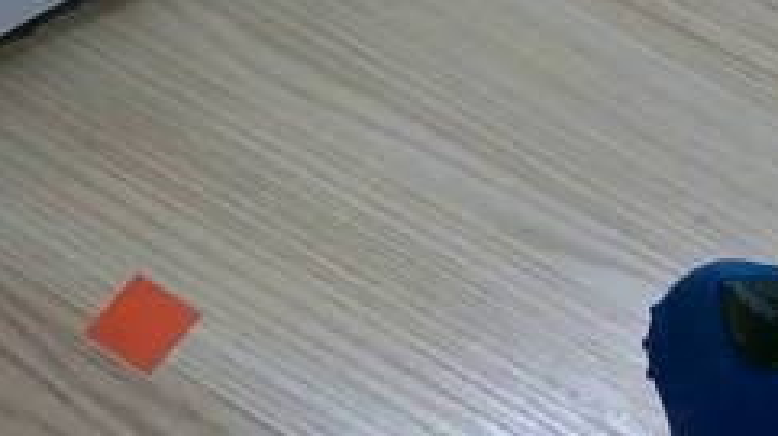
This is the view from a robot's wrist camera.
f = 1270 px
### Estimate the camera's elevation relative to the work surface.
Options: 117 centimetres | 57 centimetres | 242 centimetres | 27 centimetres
27 centimetres

